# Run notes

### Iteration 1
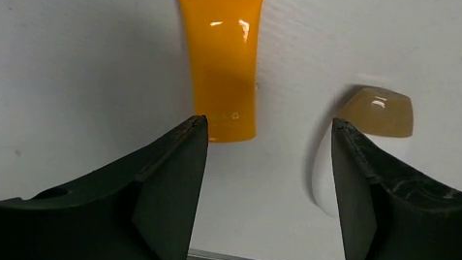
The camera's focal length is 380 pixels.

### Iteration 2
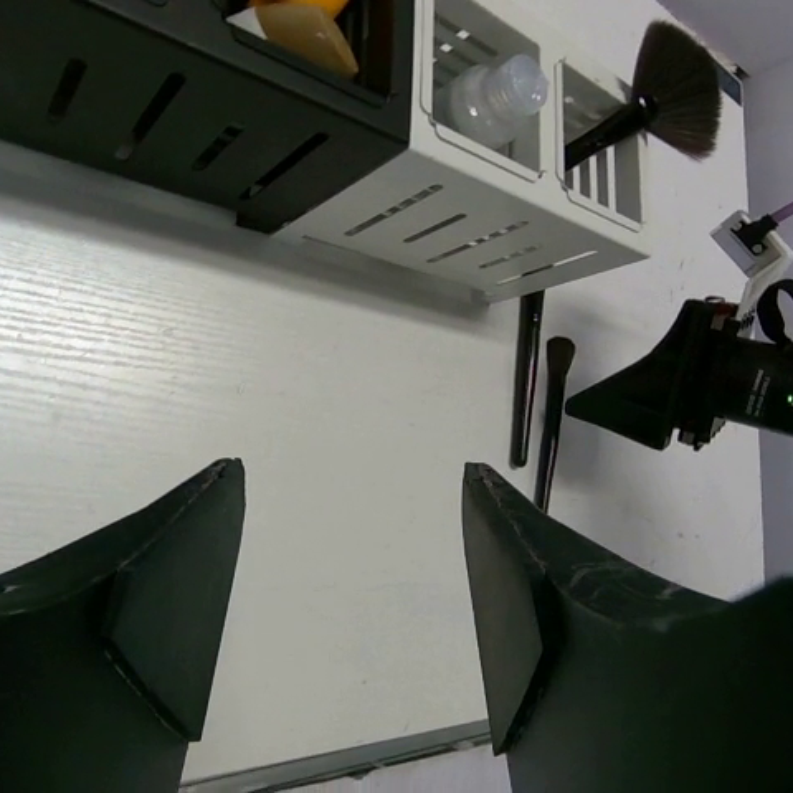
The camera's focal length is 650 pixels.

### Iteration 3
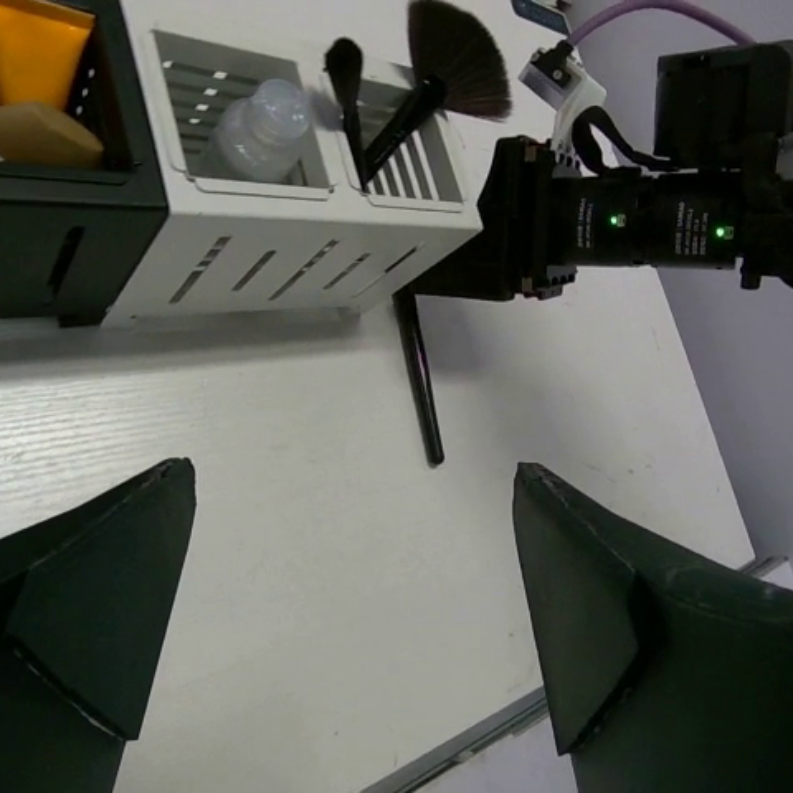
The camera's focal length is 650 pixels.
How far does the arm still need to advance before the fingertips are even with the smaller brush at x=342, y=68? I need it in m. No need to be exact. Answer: 0.23
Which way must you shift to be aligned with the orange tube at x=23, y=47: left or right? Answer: left
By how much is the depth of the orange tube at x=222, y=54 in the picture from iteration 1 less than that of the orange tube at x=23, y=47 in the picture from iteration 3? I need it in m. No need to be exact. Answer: 0.05
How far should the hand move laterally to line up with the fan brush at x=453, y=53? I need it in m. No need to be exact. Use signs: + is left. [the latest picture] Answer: -0.05
